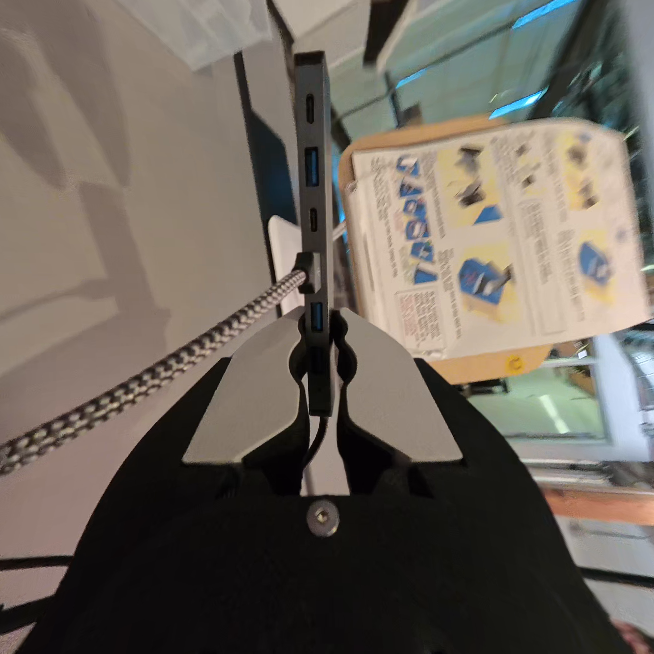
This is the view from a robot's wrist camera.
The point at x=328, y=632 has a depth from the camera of 0.038 meters.
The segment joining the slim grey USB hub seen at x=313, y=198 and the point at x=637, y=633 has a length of 4.254 meters.
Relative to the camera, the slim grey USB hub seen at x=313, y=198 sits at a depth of 0.098 meters.
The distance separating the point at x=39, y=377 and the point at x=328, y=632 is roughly 0.212 meters.
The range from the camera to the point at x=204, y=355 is 0.078 meters.
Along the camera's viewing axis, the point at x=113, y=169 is 0.220 meters out.
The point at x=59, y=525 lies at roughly 0.161 meters from the camera.
